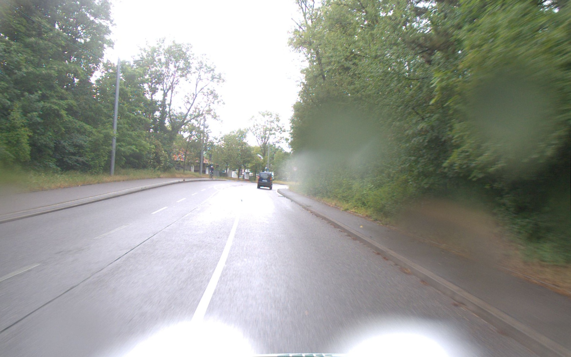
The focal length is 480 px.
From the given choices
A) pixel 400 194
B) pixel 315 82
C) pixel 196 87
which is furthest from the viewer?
pixel 196 87

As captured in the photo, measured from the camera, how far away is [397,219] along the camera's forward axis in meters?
14.4

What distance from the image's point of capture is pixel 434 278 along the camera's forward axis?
23.2 ft

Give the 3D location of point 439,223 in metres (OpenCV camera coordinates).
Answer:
(4.08, 1.24, 13.11)

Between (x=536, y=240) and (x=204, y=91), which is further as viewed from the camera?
(x=204, y=91)

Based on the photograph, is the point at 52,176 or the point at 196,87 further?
the point at 196,87

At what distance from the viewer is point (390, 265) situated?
8.37 metres

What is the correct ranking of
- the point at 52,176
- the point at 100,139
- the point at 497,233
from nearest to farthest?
the point at 497,233 < the point at 52,176 < the point at 100,139

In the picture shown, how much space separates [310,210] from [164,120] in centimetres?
4347

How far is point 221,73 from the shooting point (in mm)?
62129

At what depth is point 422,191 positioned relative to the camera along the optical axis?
13408 mm

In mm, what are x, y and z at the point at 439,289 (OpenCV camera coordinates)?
(2039, 1475, 6549)

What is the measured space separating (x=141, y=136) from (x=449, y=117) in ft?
126

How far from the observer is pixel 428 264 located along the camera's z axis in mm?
7873

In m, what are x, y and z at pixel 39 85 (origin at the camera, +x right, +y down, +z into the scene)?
(-13.79, -4.71, 26.39)

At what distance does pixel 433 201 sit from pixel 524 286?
23.3ft

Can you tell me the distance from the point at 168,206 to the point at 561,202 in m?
14.7

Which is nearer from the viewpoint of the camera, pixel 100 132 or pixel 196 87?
pixel 100 132

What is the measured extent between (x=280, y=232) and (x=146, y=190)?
17597mm

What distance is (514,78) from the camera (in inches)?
220

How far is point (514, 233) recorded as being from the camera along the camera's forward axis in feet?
29.3

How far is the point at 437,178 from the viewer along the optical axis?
40.7ft

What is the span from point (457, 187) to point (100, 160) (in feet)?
86.0
